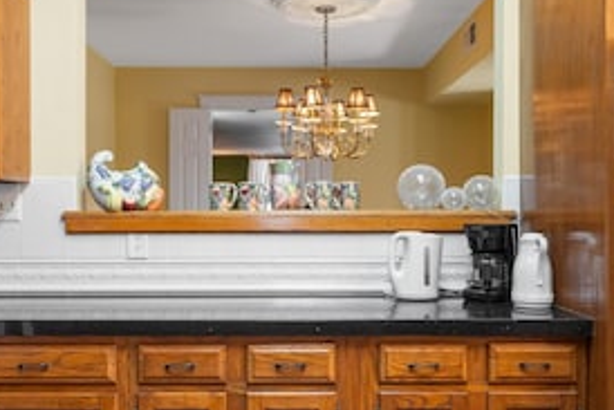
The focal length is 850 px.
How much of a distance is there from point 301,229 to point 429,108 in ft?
17.2

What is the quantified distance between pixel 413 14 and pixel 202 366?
425cm

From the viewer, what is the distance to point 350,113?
598 centimetres

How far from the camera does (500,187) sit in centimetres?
332

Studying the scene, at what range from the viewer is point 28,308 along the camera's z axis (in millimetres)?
2833

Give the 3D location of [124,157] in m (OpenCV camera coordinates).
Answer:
(-1.70, -0.43, 7.92)

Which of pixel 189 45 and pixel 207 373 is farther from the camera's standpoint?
pixel 189 45

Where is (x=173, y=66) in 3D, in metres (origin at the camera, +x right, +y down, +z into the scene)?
(-1.26, -1.31, 8.08)

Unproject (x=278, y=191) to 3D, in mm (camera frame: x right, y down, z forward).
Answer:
(-113, -52, 3404)

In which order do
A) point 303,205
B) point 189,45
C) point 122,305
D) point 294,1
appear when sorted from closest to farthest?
point 122,305 → point 303,205 → point 294,1 → point 189,45

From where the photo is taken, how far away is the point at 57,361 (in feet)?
8.42

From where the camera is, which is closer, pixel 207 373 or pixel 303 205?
pixel 207 373

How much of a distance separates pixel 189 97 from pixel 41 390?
5796 millimetres

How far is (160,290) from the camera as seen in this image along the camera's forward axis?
10.7 feet

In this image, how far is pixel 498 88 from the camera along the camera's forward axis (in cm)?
334

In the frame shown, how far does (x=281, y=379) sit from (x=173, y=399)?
13.1 inches

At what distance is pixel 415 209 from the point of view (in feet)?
11.5

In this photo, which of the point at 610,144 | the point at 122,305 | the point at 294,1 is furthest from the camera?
the point at 294,1

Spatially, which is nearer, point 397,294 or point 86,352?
point 86,352

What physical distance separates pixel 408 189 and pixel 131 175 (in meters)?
1.14

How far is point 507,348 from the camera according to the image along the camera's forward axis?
260cm

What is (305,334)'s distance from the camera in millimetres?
2557

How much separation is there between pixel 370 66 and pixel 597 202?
19.2 feet
